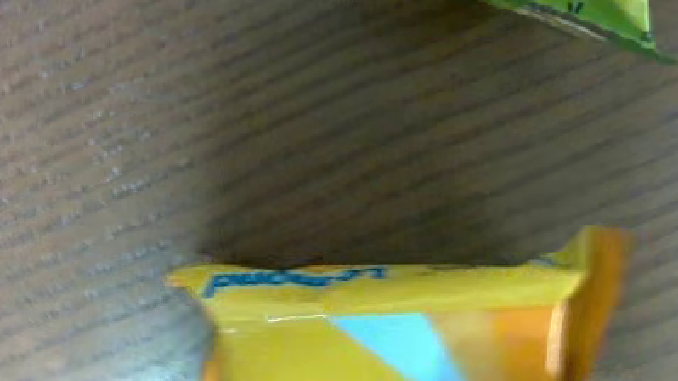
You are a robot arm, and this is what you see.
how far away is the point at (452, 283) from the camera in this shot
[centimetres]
Close to 8.3 centimetres.
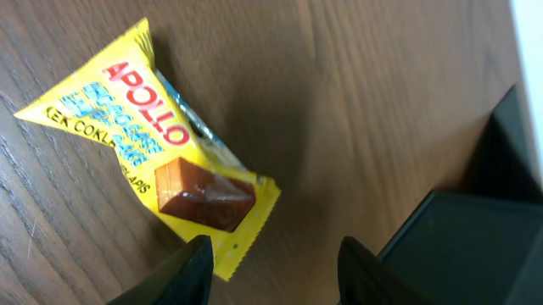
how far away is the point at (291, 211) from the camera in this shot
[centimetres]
Close to 17.2 centimetres.
